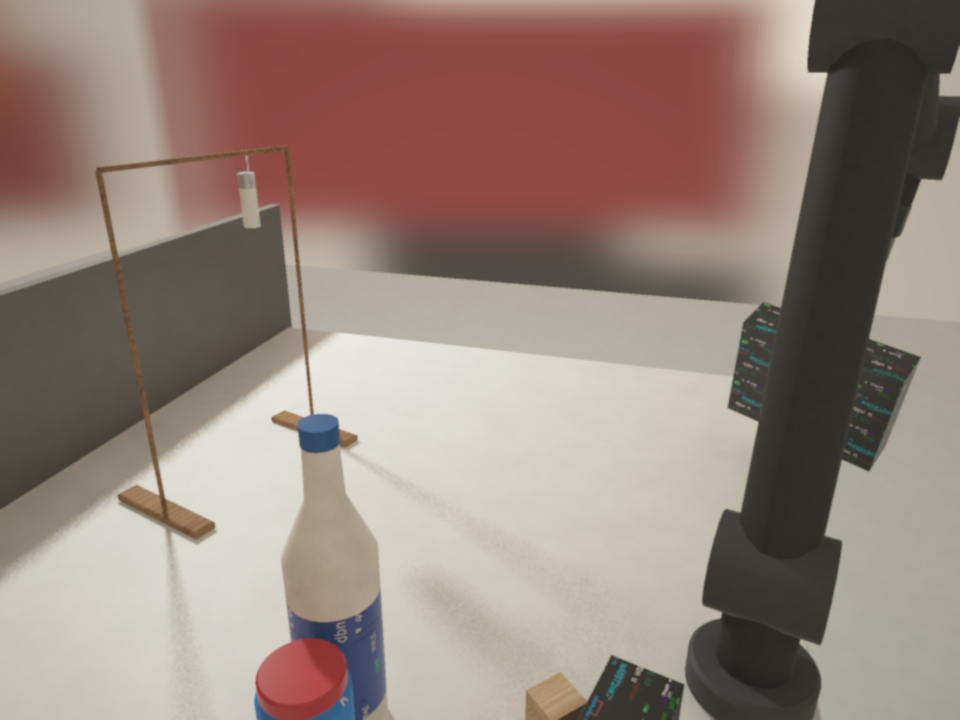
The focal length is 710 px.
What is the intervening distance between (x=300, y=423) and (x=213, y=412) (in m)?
0.75

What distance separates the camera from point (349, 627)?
547 millimetres

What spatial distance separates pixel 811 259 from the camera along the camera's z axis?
0.55m

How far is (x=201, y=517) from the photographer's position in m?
0.90

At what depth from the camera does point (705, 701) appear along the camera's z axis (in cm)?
63.7

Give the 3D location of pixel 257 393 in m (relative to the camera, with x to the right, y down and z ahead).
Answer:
(-0.398, 0.060, 1.263)

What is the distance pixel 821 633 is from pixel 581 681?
225 millimetres

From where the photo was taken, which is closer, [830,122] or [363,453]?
[830,122]

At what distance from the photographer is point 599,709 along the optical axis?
559 millimetres

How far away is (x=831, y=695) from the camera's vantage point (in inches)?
70.55

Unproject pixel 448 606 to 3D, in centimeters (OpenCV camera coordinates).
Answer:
(-3.4, 26.8, 76.7)

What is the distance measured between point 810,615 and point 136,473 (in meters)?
0.88

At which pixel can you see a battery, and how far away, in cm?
(249,199), 92.1 cm

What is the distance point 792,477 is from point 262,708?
0.43 metres

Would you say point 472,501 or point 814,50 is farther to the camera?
point 472,501

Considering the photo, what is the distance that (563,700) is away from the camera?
0.61 m

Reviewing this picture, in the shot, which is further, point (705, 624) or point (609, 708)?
point (705, 624)

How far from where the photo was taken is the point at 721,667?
2.122ft
